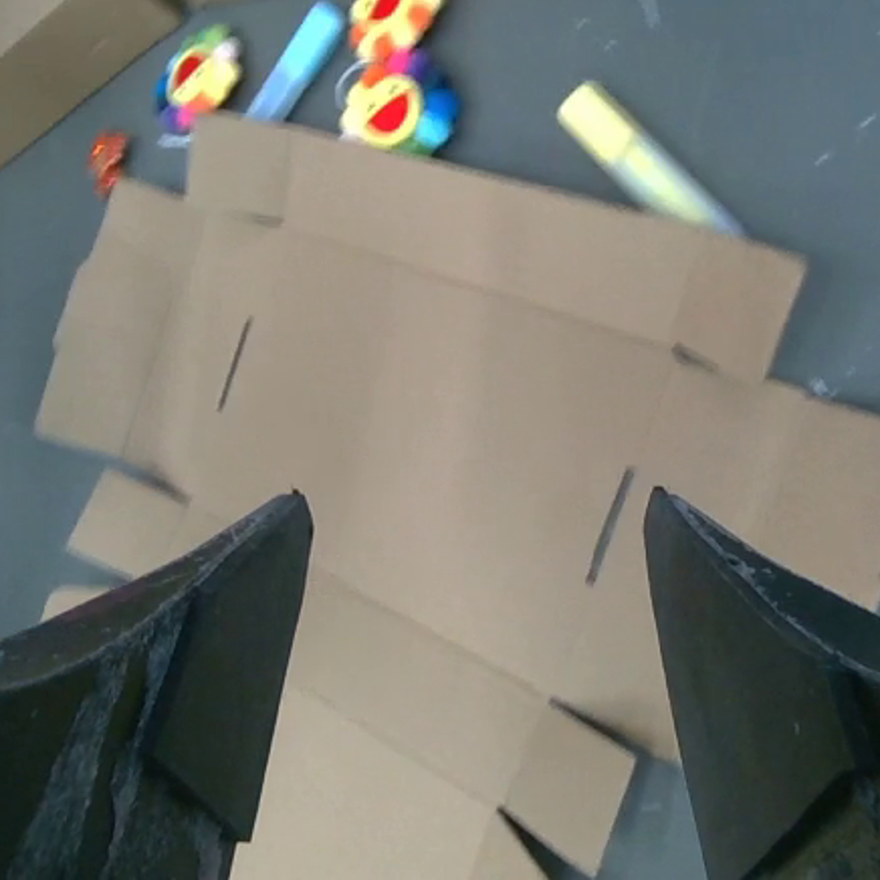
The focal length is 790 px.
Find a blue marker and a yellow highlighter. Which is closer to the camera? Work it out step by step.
Blue marker: pixel (319, 33), depth ~ 46.5 cm
Yellow highlighter: pixel (642, 168), depth ~ 38.0 cm
Depths: 38.0 < 46.5
Answer: yellow highlighter
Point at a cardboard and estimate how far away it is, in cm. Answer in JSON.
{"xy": [23, 13], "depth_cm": 50.8}
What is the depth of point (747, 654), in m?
0.092
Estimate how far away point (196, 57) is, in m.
0.502
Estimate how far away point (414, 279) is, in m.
0.442
